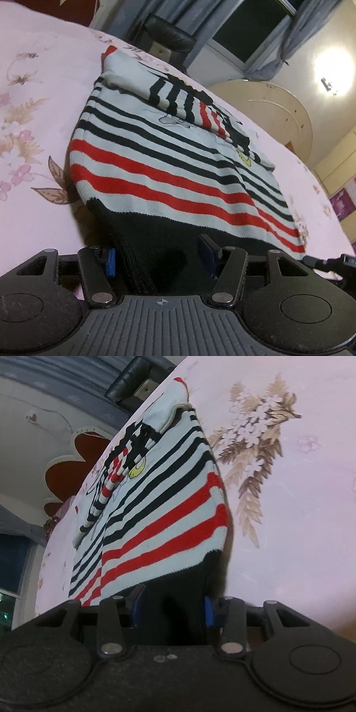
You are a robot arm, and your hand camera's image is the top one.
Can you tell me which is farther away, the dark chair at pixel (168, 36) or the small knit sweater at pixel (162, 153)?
dark chair

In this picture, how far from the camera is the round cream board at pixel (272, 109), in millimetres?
2039

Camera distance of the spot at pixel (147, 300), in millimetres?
59

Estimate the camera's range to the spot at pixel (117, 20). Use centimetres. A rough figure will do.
121

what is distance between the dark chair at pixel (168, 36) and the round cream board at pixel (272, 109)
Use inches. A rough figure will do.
55

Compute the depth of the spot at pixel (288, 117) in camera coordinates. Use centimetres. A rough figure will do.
212

